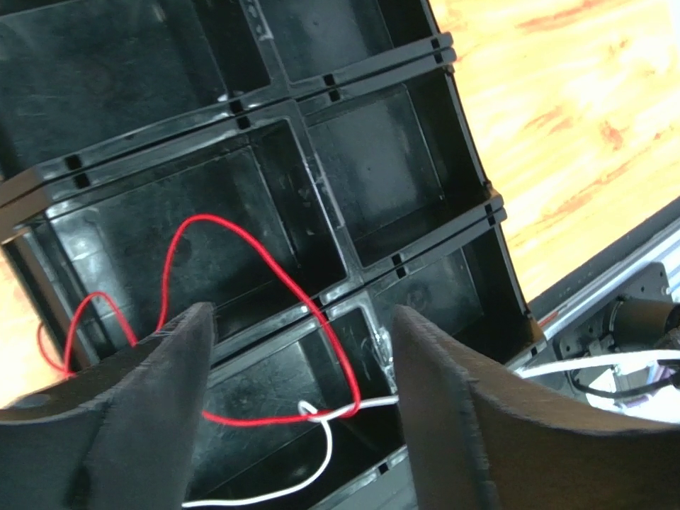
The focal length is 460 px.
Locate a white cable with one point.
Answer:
(328, 435)

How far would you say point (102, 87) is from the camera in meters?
0.28

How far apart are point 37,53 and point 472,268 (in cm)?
37.7

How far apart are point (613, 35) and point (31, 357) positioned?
25.48 inches

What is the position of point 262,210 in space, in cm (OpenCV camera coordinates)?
(-5.8, -3.3, 33.5)

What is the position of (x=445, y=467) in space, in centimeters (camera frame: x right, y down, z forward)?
(2.0, 4.0, 8.8)

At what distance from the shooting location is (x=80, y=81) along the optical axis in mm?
277

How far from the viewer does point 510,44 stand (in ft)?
1.52

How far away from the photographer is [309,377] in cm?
35.9

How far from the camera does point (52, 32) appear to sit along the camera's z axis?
0.27 metres

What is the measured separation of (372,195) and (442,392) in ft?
1.00

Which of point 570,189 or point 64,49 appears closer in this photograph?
point 64,49

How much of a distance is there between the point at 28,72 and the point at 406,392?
29.1 centimetres

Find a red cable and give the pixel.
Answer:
(270, 261)

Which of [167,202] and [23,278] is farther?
[167,202]

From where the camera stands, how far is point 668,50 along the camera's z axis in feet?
1.94

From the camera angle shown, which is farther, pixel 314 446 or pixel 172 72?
pixel 314 446

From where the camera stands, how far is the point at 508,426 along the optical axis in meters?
0.06

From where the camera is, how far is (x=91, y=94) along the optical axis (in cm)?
28.0
